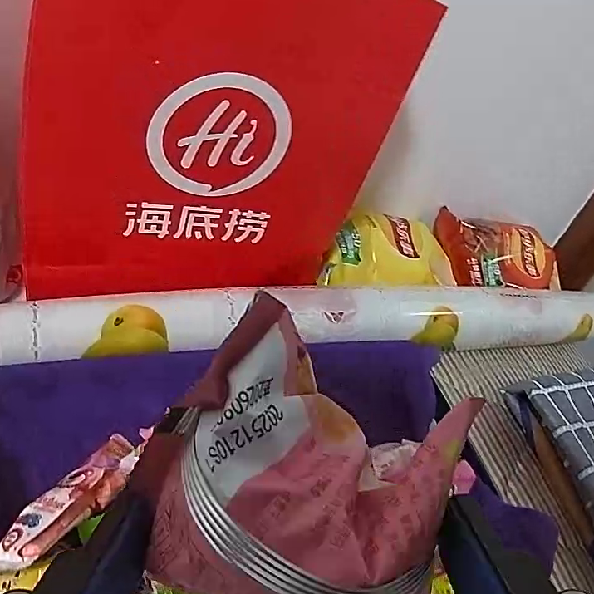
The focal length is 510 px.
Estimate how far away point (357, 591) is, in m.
0.083
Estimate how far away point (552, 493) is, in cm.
39.7
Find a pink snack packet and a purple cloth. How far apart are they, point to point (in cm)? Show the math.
Pink snack packet: at (277, 517), depth ~ 8.4 cm
Purple cloth: at (10, 431), depth ~ 26.6 cm
Difference in the image plane ~ 16.4 cm
Depth difference = 26.6 - 8.4 = 18.2 cm
Distance = sqrt(difference in the image plane**2 + depth difference**2) = sqrt(16.4**2 + 18.2**2) = 24.5 cm
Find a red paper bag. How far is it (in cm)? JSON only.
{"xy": [218, 82], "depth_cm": 24.0}
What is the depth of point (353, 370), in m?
0.374
